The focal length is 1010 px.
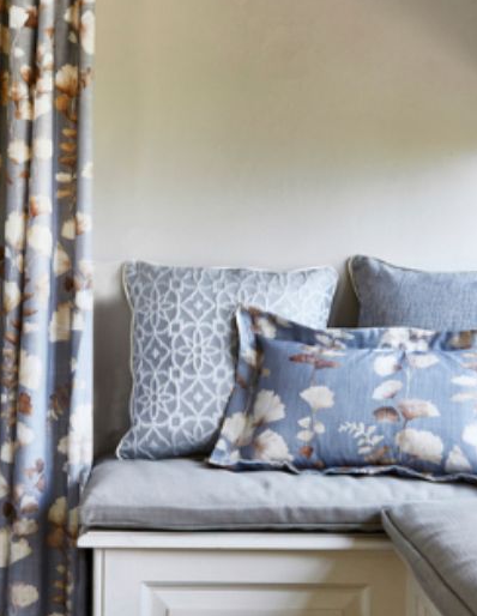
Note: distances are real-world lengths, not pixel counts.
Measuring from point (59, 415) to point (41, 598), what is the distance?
368 mm

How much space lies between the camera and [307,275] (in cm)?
228

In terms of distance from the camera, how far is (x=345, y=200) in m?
2.39

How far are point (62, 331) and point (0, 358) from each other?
0.47ft

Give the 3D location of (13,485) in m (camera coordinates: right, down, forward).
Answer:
(-0.45, 0.36, 2.05)

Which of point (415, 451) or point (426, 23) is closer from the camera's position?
point (415, 451)

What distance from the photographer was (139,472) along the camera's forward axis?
1989mm

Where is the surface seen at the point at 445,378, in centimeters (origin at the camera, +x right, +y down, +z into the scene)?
(40, 14, 202)

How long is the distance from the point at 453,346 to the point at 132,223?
2.57 ft

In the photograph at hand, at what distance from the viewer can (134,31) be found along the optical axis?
2325 millimetres

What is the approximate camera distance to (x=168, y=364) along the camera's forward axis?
85.2 inches

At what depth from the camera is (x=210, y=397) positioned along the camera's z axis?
7.06 ft

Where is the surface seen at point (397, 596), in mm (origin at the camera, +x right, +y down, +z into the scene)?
(288, 524, 1896)

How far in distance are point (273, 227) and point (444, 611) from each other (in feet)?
3.61

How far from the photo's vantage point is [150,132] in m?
2.34

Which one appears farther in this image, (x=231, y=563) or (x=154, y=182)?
(x=154, y=182)

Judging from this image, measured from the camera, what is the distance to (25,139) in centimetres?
206

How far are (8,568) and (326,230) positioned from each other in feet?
3.38

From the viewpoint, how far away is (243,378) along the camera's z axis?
2.14 meters

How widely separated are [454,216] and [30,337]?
1046 mm

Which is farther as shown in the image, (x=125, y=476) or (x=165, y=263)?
(x=165, y=263)
